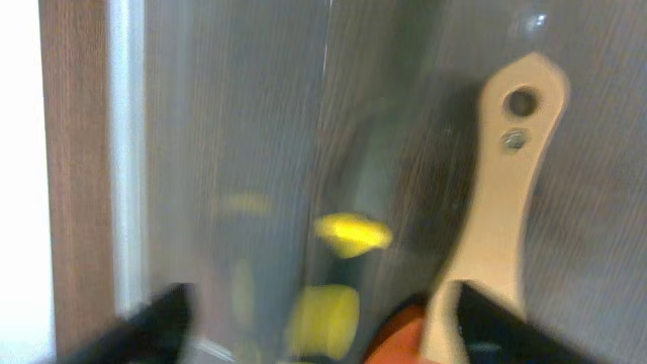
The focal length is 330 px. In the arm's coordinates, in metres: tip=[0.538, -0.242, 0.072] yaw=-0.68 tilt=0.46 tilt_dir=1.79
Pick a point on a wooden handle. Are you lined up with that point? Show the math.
Wooden handle: at (510, 192)
Spot straight below the gripper: (376, 227)
Gap right in the image ≈ 0.056 m
Gap up in the image ≈ 0.025 m
Image right, in the arm's axes = (cos(yaw), sin(yaw)) = (cos(-0.68), sin(-0.68)) = (0.778, -0.629)
Image up, in the arm's axes = (-sin(yaw), cos(yaw)) = (0.629, 0.778)
Move = gap right · image right + gap up · image up = 0.056 · (0.778, -0.629) + 0.025 · (0.629, 0.778) = (0.059, -0.016) m
Target = tip + move = (0.538, -0.242) + (0.059, -0.016) = (0.597, -0.258) m
Distance to move = √(0.059² + (-0.016)²) = 0.061 m
Lined up (within 0.02 m)? 0.061 ≥ 0.02, so no
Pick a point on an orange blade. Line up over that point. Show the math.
Orange blade: at (398, 335)
Spot straight below the gripper: (376, 227)
Gap right in the image ≈ 0.016 m
Gap up in the image ≈ -0.048 m
Image right, in the arm's axes = (cos(yaw), sin(yaw)) = (cos(-0.68), sin(-0.68)) = (0.778, -0.629)
Image up, in the arm's axes = (-sin(yaw), cos(yaw)) = (0.629, 0.778)
Move = gap right · image right + gap up · image up = 0.016 · (0.778, -0.629) + (-0.048) · (0.629, 0.778) = (-0.018, -0.047) m
Target = tip + move = (0.538, -0.242) + (-0.018, -0.047) = (0.520, -0.289) m
Distance to move = √((-0.018)² + (-0.047)²) = 0.050 m
Lined up to begin with (within 0.02 m)? 0.050 ≥ 0.02, so no
